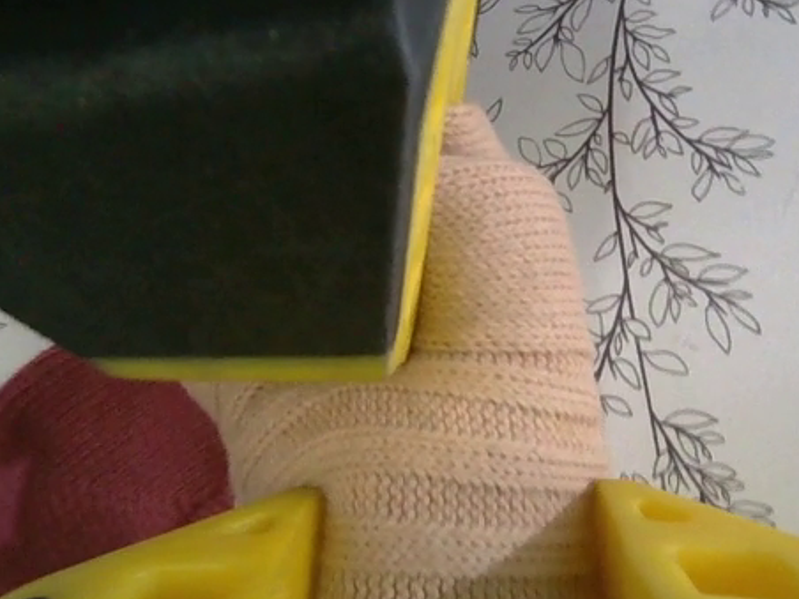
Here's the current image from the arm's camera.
**sideways + vertical offset from gripper axis to the peach sock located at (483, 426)
I need it in centimeters. Use a full sentence.**
You point straight at the peach sock after moving 0.3 centimetres to the right and 1.7 centimetres up.

